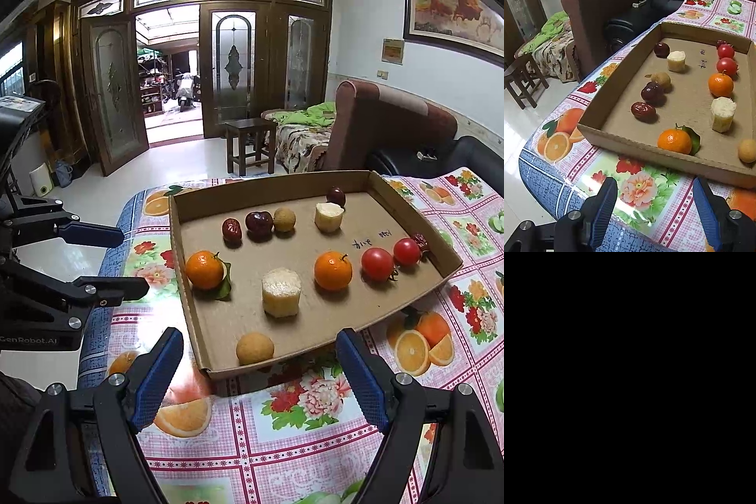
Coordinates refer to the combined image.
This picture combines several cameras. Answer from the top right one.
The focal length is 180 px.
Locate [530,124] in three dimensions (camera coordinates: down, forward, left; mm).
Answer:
(-27, 1524, 980)

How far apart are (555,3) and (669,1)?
2.197 metres

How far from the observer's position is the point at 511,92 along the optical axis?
1.507 meters

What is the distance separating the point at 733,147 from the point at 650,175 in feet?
0.328

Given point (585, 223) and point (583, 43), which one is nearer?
point (585, 223)

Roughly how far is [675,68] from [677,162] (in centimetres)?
16.9

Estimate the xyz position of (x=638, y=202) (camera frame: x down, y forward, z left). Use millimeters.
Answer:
(74, 159, -7)

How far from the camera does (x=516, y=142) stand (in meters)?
1.430

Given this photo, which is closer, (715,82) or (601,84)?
(715,82)

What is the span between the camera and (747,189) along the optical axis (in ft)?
0.471

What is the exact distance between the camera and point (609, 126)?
22.6 cm

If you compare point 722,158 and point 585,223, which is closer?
point 585,223

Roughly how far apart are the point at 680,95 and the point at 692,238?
18.2cm

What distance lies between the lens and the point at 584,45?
1.302m

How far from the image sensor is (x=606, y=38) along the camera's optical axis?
1.366m

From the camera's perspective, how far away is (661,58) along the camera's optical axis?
0.301m

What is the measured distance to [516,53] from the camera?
1989 mm
